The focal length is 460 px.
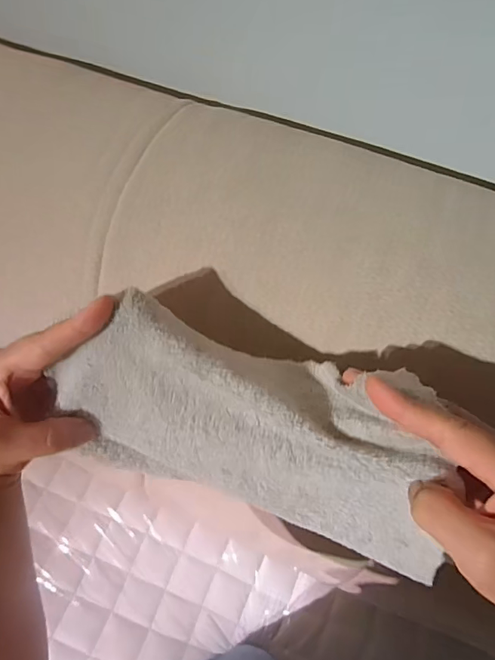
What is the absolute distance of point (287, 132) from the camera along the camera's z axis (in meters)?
0.359

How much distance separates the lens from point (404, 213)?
1.032 feet

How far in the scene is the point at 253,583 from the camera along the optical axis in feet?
2.653

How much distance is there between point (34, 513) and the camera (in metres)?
0.872

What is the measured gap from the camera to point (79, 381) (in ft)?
0.933

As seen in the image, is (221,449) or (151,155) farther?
(151,155)

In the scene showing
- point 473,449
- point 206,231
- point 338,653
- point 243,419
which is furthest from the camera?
point 338,653

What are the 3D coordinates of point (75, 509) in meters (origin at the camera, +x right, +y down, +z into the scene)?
(-0.321, 0.335, 0.860)

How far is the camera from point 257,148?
0.347 m

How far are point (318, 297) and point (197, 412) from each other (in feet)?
0.359

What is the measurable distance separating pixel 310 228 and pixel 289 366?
9.7cm

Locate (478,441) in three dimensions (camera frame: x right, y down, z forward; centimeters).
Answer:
(11.1, 5.3, 22.1)

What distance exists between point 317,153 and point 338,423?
0.657 feet

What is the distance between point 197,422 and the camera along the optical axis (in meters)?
0.285

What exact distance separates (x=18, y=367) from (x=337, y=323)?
7.90 inches

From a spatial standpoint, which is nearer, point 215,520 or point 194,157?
point 194,157

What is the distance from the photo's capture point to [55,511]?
87.0 cm

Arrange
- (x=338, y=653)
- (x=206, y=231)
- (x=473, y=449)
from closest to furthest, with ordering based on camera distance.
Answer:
1. (x=473, y=449)
2. (x=206, y=231)
3. (x=338, y=653)

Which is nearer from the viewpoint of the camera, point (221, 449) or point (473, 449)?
point (473, 449)

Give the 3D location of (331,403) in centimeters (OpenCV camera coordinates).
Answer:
(5.1, 4.5, 28.1)

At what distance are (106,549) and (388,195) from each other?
0.790 metres

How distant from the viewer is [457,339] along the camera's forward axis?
292mm

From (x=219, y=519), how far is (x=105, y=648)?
0.275 m
